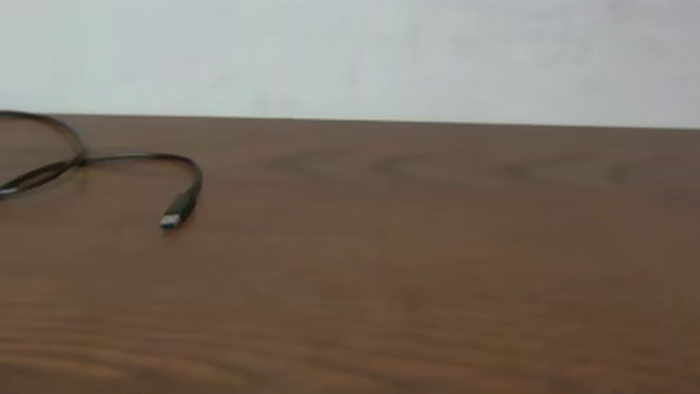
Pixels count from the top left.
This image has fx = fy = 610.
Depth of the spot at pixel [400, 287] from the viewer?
approx. 0.392 m
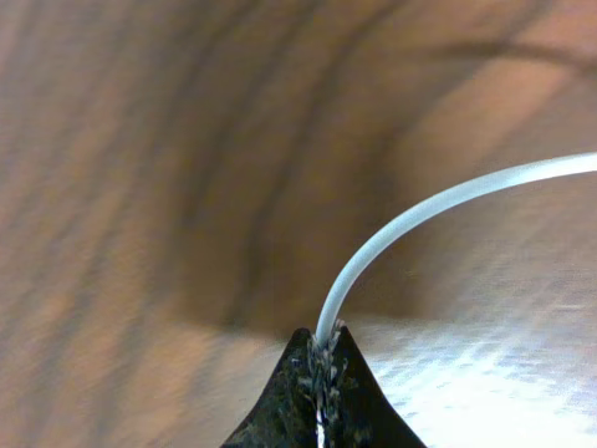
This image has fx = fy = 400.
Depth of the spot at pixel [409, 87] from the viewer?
approx. 0.101 m
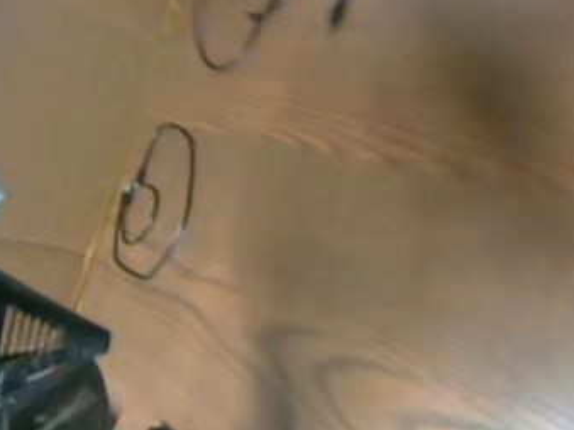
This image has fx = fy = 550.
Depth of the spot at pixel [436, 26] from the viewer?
approx. 0.527 m
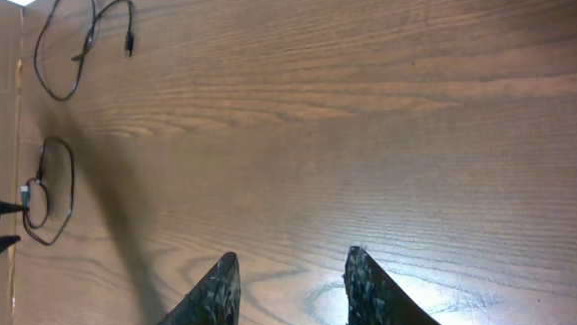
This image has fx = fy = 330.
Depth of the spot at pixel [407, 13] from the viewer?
approx. 0.340 m
